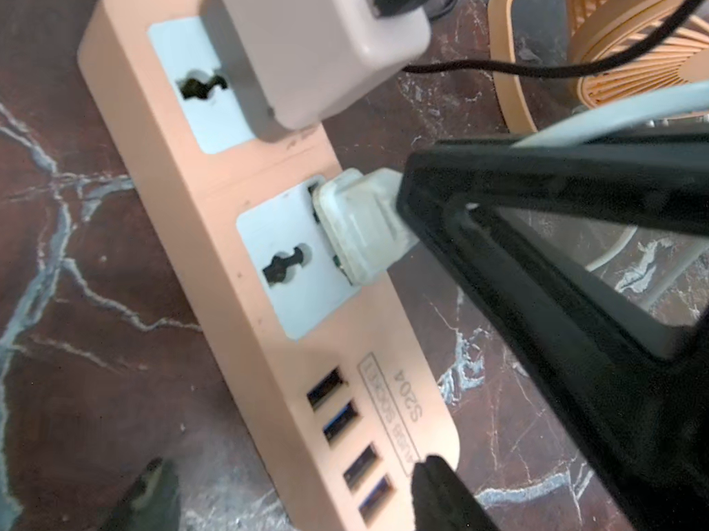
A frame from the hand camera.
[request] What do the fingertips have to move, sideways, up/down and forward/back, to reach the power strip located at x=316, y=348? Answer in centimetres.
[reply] right by 0.6 centimeters, up by 0.2 centimeters and forward by 3.3 centimeters
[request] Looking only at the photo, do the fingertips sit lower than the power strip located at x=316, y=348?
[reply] yes
